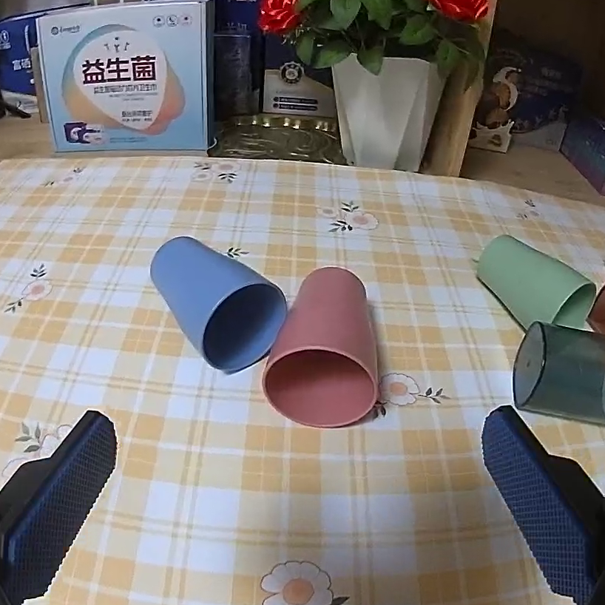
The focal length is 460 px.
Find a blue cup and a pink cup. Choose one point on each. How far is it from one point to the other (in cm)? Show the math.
Blue cup: pixel (223, 335), depth ~ 34.0 cm
Pink cup: pixel (322, 364), depth ~ 32.2 cm
Offset in the image plane ~ 7.6 cm
Depth offset = 34.0 - 32.2 = 1.8 cm
Straight-line distance = sqrt(offset in the image plane**2 + depth offset**2) = sqrt(7.6**2 + 1.8**2) = 7.8 cm
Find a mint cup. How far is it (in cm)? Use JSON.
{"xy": [535, 285], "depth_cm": 34.5}
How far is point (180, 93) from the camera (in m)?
0.616
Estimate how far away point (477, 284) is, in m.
0.425
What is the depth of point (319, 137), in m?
0.738
